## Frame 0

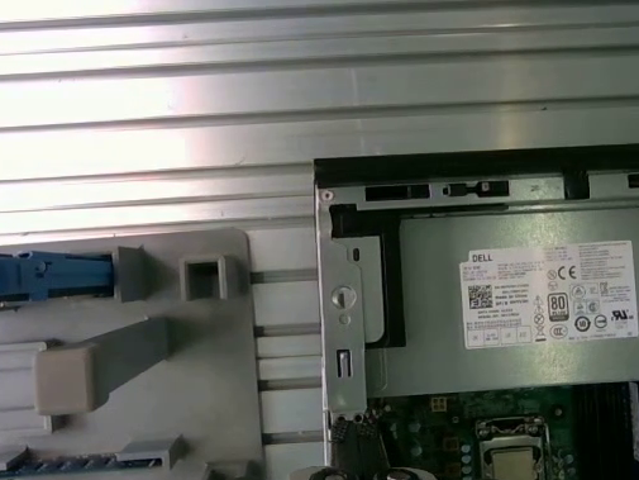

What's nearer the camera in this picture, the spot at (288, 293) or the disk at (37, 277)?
the disk at (37, 277)
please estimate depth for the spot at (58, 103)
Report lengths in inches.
about 14.8 in
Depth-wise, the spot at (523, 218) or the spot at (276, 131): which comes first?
the spot at (523, 218)
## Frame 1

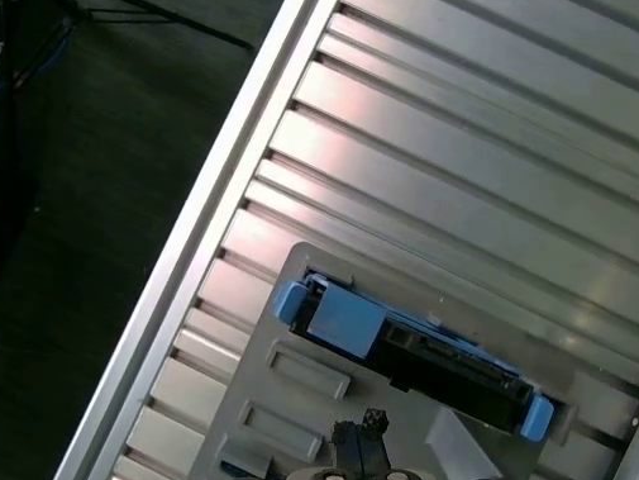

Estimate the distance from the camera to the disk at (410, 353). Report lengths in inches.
about 7.9 in
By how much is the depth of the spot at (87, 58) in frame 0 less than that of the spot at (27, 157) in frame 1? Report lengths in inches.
33.2 in
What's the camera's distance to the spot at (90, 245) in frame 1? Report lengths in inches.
about 47.4 in
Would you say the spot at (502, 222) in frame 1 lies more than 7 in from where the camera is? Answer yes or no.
yes
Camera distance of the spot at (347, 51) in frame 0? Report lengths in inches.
about 14.9 in
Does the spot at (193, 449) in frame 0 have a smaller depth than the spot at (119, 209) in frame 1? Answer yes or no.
yes
